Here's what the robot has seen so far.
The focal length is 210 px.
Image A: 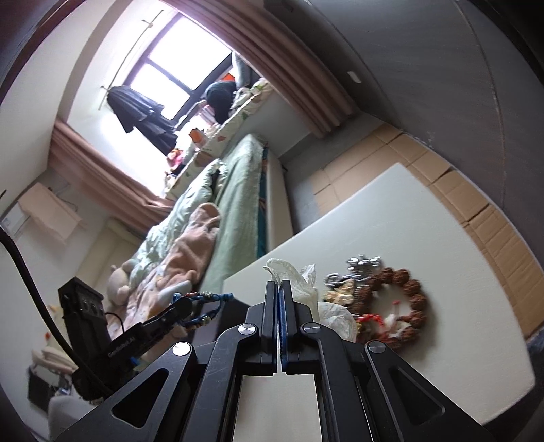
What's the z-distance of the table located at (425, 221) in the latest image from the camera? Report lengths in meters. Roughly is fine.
0.20 meters.
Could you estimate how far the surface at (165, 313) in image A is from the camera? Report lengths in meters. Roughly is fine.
0.18 meters.
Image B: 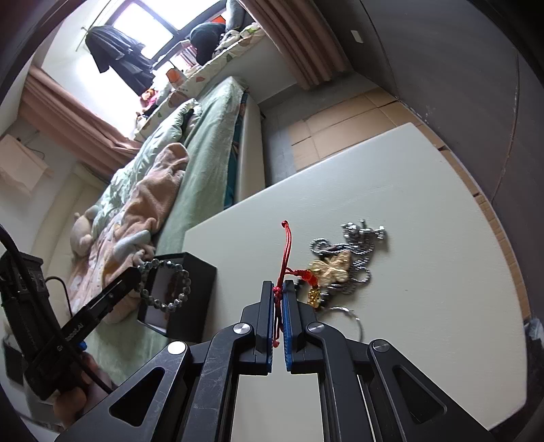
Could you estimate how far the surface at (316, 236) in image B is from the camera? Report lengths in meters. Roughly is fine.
0.23 meters.
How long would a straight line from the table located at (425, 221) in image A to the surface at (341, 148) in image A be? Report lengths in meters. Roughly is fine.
1.26 meters.
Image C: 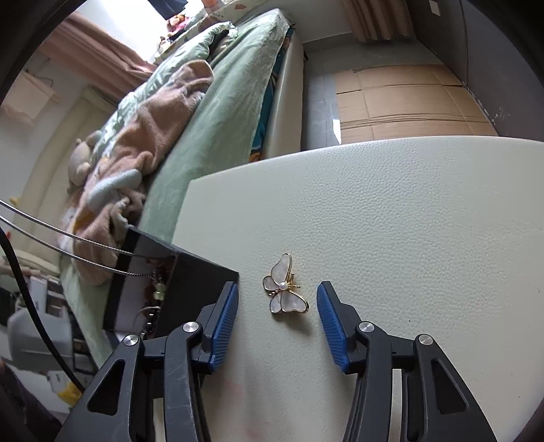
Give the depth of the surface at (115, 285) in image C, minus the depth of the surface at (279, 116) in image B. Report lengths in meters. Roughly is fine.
-1.21 meters.
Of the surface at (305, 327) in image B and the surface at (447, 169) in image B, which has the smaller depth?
The surface at (305, 327) in image B.
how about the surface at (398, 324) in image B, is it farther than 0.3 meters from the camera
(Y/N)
N.
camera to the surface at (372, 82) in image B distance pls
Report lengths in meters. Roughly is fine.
1.00 meters.
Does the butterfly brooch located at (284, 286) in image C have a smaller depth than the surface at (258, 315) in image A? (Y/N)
N.
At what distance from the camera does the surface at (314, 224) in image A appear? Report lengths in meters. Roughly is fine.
0.36 meters.
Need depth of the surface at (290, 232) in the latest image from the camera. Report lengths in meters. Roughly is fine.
0.15 meters.
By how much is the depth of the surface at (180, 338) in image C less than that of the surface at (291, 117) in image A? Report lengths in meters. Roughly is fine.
1.44 meters.
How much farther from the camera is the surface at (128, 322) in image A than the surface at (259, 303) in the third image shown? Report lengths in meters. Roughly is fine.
0.83 meters.
